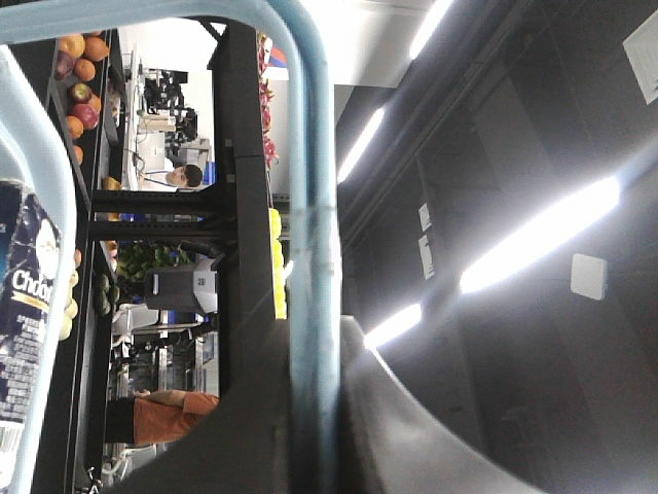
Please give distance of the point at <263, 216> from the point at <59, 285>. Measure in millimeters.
1408mm.

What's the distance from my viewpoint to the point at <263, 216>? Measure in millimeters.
1648mm.

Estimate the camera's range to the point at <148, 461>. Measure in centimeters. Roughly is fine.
6cm.

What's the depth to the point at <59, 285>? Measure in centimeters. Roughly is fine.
24cm.

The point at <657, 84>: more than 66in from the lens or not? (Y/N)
Y.

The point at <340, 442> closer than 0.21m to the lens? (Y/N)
Y.

